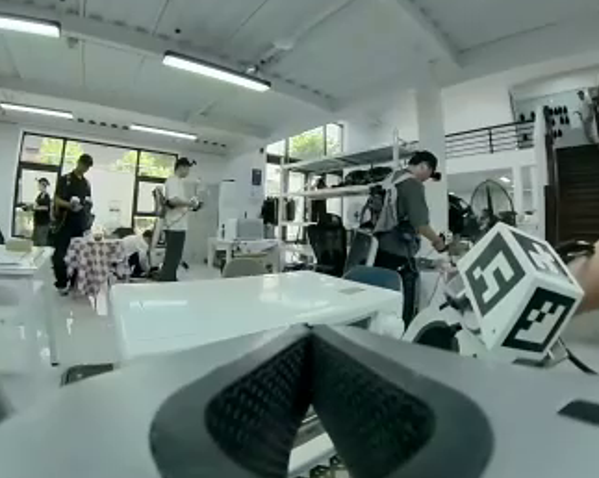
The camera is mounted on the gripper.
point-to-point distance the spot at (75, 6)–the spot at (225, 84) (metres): 2.15
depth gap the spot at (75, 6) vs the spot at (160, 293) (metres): 1.27
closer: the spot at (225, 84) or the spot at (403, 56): spot at (403, 56)
